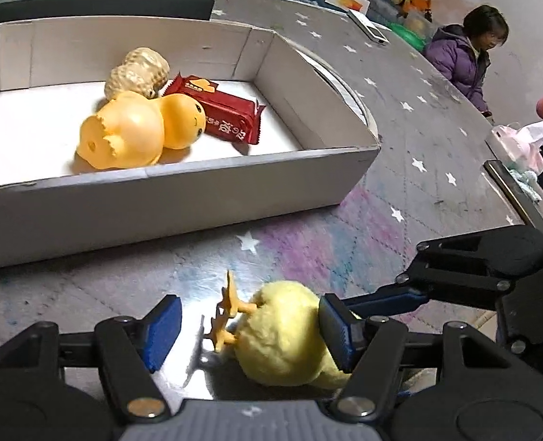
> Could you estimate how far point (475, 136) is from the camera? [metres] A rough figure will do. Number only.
0.57
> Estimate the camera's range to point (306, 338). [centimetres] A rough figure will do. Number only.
14
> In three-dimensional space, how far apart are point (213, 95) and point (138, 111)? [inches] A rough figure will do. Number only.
3
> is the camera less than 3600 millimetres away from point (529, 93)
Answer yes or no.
Yes.
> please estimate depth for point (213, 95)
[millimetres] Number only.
282
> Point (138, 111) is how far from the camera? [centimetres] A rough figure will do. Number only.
21
